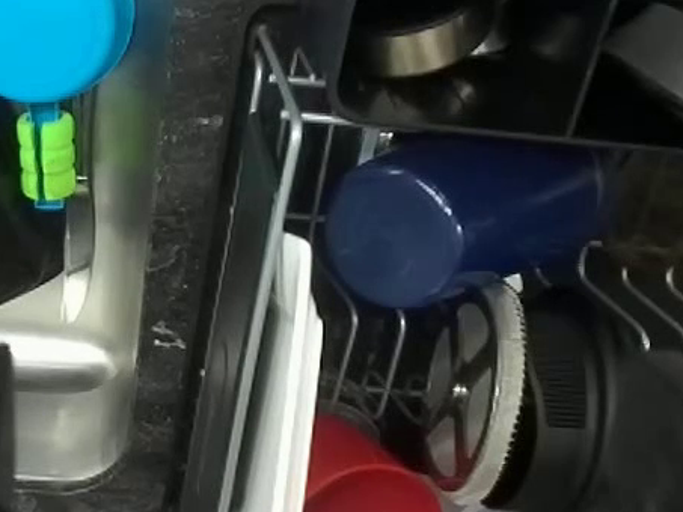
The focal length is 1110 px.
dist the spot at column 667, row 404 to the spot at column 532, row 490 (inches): 12.5
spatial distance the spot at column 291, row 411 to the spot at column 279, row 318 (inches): 1.8
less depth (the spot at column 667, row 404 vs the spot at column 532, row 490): spot at column 667, row 404
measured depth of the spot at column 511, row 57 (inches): 19.1
